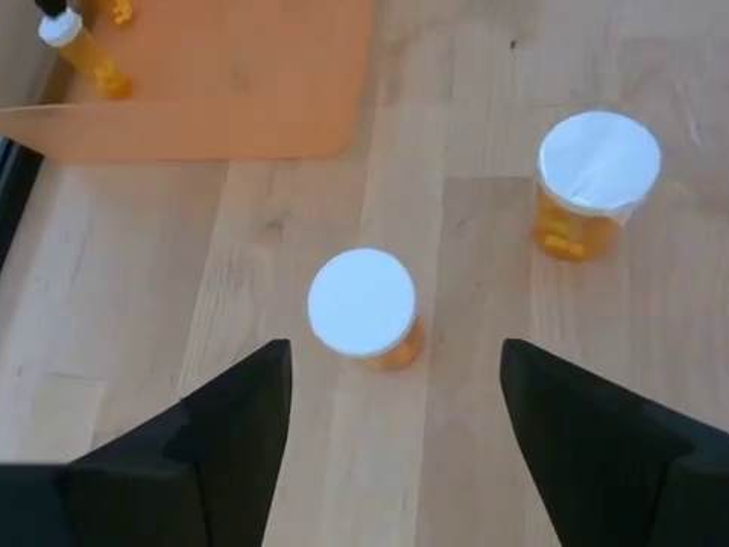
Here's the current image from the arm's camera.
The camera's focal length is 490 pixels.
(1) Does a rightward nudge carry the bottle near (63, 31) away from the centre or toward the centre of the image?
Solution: toward the centre
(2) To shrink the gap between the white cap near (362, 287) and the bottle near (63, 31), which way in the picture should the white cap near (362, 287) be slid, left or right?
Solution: left
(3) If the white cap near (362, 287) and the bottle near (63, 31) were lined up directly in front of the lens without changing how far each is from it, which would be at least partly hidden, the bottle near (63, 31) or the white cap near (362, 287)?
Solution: the bottle
